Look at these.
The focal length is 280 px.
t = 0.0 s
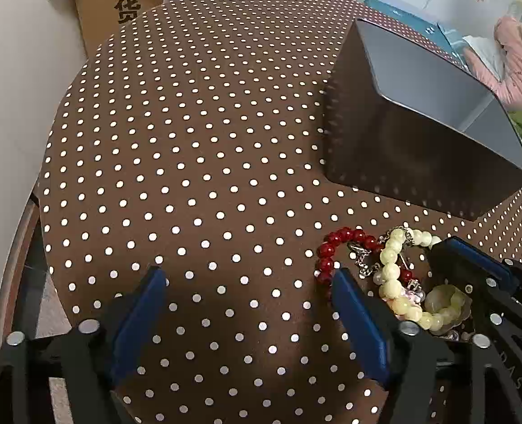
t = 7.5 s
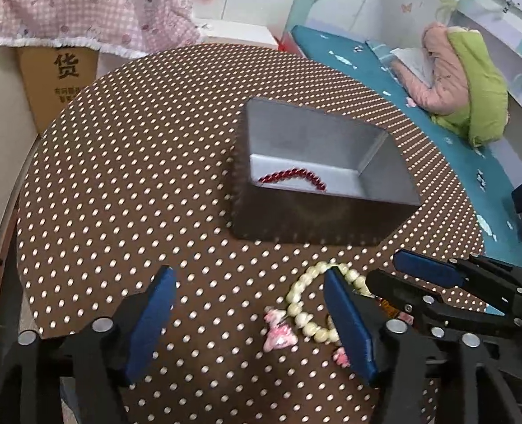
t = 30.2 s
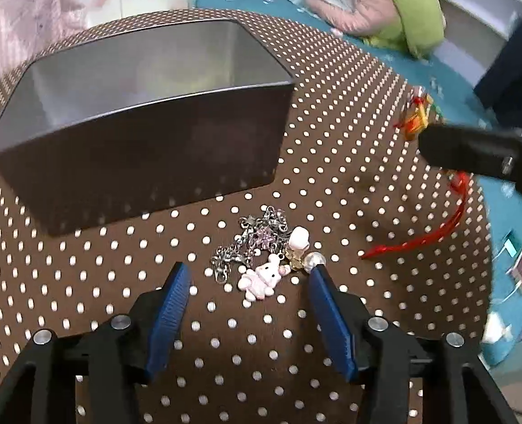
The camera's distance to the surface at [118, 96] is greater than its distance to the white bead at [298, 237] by 1.0 in.
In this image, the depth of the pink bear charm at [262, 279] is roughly 5.0 in.
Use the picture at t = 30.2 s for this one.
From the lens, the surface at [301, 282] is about 5.2 in away.
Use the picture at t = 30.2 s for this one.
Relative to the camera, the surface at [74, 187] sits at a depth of 4.0 in.
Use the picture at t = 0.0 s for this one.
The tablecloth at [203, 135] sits 6.4 in from the camera.
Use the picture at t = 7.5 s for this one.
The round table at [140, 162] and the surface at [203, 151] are 2.4 in apart.
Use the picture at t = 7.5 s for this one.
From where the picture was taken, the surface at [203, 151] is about 10.1 in away.
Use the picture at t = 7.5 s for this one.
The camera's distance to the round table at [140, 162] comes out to 9.1 in.
